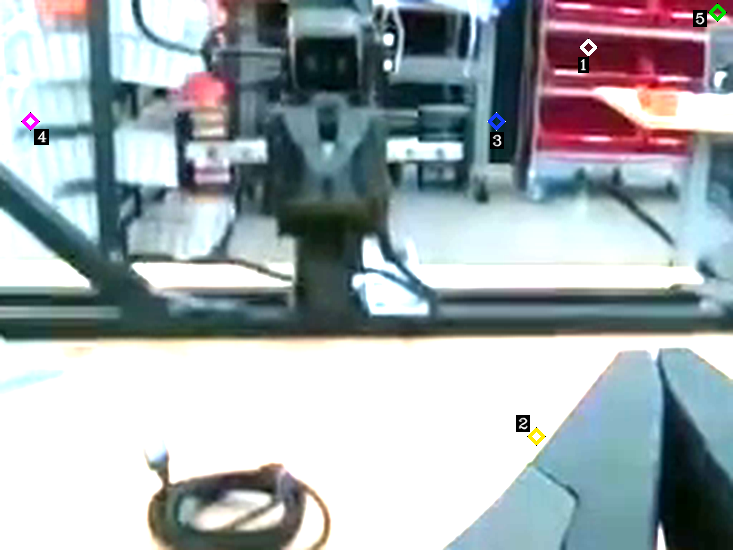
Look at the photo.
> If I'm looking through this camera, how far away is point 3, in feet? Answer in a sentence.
The distance from the camera to point 3 is 15.6 feet.
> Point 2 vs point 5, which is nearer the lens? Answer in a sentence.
Of point 2 and point 5, nearest the camera position is point 2.
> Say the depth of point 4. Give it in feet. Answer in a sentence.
Point 4 sits 9.3 feet from the camera.
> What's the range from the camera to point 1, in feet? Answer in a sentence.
The distance from the camera to point 1 is 14.6 feet.
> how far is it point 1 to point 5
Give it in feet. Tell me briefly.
Straight-line distance, point 1 to point 5: 2.3 feet.
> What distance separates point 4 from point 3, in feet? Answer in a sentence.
Going straight from point 4 to point 3 covers 8.3 feet.
